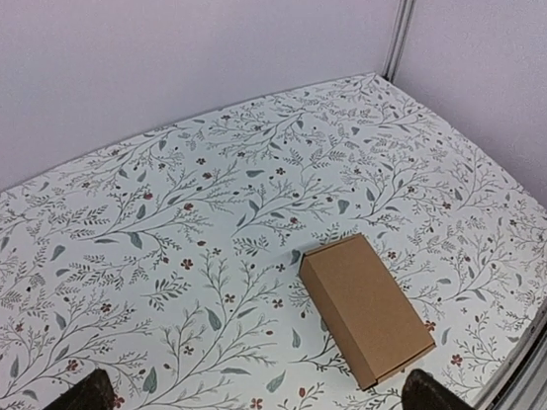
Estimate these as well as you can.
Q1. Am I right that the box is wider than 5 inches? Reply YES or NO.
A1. NO

